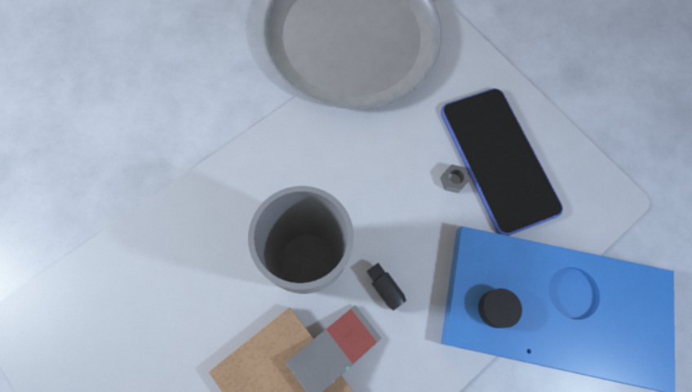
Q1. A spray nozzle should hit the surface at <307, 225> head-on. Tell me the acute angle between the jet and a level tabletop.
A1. roughly 8°

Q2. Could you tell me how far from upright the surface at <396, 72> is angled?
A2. roughly 90°

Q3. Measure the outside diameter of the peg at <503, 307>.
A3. roughly 36 millimeters

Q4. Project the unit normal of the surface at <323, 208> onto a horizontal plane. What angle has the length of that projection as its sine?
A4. roughly 88°

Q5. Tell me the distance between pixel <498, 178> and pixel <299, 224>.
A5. roughly 218 millimeters

